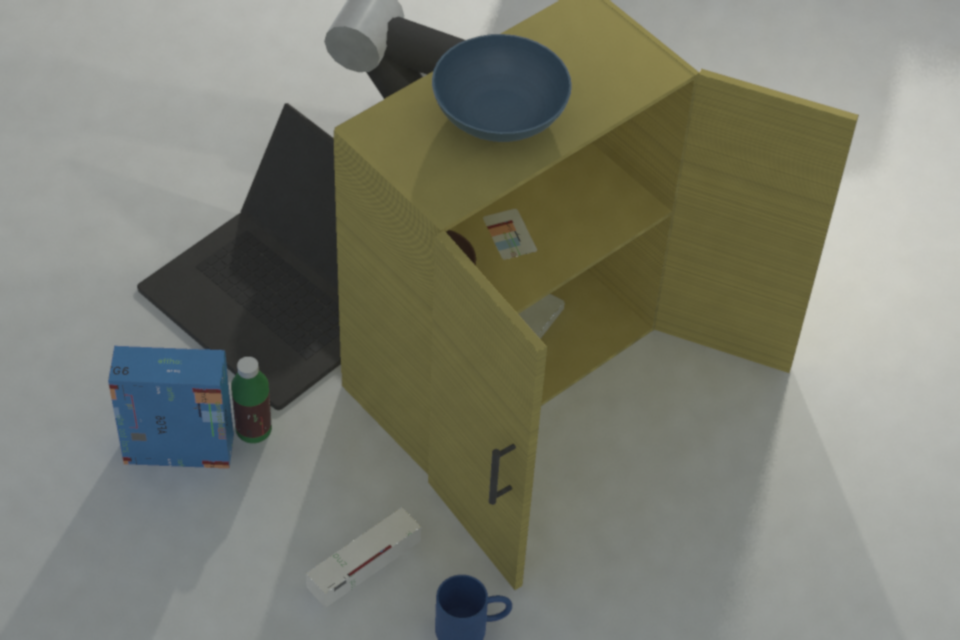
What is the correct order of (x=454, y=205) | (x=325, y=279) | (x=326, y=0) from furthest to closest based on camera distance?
(x=326, y=0) → (x=325, y=279) → (x=454, y=205)

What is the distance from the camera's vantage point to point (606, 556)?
9.530ft

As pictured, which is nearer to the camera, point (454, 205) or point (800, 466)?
point (454, 205)

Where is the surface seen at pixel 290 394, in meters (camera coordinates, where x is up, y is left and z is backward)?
(-0.115, 0.292, -3.050)

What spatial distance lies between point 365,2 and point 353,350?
57.1cm

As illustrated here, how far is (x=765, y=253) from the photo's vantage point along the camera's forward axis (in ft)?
9.63

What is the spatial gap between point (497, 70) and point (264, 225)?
70.2 centimetres

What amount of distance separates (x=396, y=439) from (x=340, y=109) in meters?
0.71

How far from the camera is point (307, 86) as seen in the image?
11.402 ft

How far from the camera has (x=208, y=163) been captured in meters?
3.35

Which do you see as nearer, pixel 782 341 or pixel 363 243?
pixel 363 243

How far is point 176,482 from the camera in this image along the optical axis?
9.703 feet

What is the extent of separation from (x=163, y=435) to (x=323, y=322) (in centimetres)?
35.5

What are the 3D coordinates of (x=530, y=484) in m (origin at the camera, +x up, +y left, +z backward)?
(-0.220, -0.068, -2.652)

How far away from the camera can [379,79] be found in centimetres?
318.0

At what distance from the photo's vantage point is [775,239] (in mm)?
2904

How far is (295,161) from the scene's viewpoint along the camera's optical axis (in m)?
3.19
